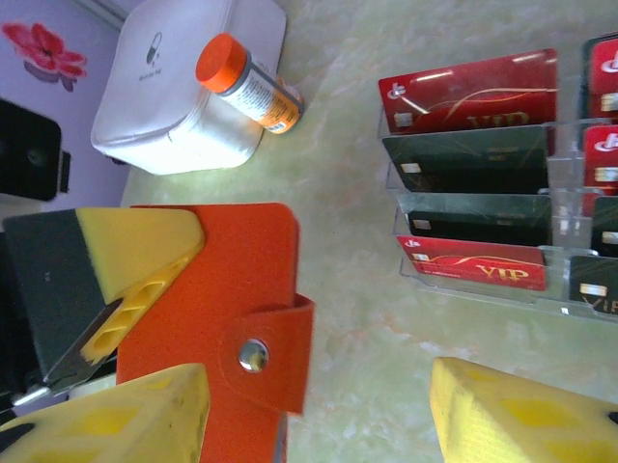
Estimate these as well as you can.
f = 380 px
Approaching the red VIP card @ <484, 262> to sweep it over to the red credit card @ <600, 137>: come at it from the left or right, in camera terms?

Left

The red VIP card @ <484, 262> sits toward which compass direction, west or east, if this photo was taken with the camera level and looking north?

East

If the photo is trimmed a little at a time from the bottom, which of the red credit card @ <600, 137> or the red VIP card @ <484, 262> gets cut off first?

The red VIP card

